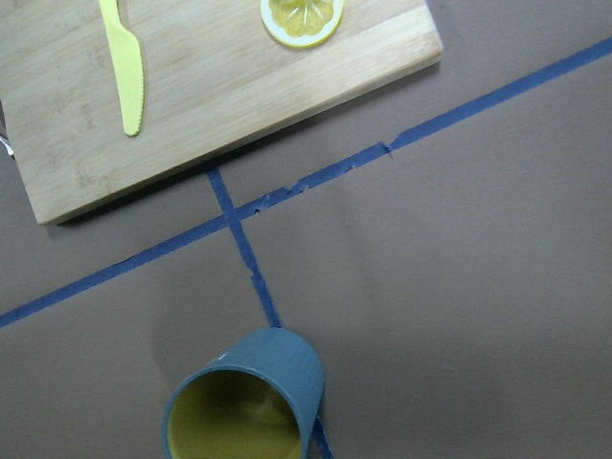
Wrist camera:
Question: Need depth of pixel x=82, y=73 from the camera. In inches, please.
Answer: Approximately 13.4 inches.

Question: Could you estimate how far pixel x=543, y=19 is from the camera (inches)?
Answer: Maybe 12.0 inches.

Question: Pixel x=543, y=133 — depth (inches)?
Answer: Roughly 12.1 inches from the viewpoint.

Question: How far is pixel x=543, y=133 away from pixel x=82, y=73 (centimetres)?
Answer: About 34.4 centimetres, straight-line.

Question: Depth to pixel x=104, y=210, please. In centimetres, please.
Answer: 35.6 centimetres from the camera.

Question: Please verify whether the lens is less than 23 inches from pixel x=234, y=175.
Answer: yes

